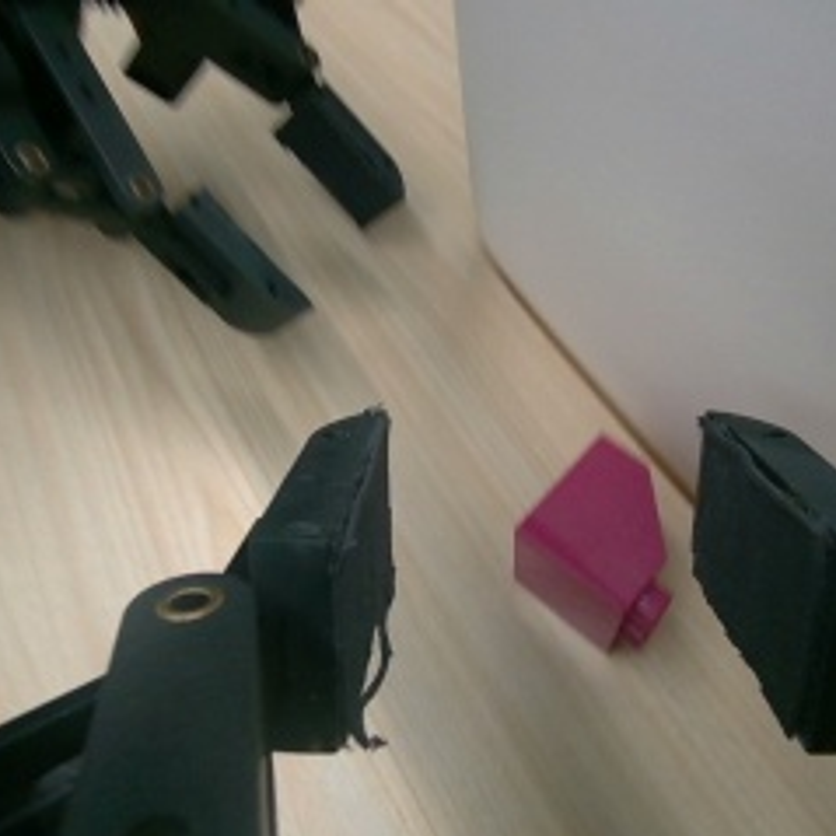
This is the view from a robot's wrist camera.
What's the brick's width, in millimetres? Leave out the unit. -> 33
